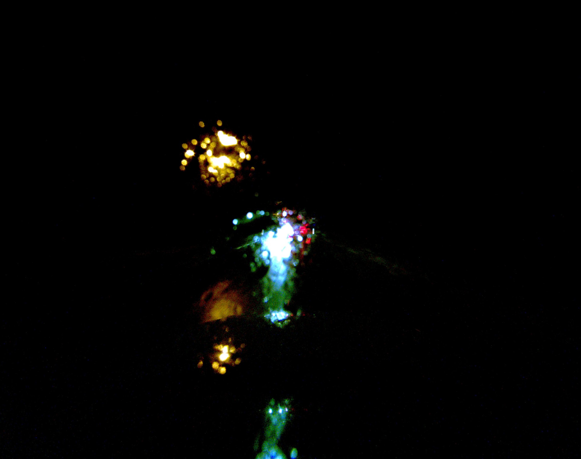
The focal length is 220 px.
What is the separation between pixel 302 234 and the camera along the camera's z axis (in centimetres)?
2542

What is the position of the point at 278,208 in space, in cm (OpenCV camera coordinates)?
(-527, -642, 7168)

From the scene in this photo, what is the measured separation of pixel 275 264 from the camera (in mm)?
9028

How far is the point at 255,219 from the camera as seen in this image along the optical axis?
40205mm

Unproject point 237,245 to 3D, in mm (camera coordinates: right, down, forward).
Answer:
(-4665, 1417, 17911)

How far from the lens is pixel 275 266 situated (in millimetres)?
8785

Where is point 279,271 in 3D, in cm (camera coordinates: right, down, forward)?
(-52, 150, 764)

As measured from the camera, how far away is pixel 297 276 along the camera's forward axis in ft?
22.8

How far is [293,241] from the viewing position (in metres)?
25.3

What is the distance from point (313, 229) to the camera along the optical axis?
40.5 m

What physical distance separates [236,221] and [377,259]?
47.3 metres

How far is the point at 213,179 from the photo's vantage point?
15.6m

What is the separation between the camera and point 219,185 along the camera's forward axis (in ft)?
173

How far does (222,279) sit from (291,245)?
18827 mm

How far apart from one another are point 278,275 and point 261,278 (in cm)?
55
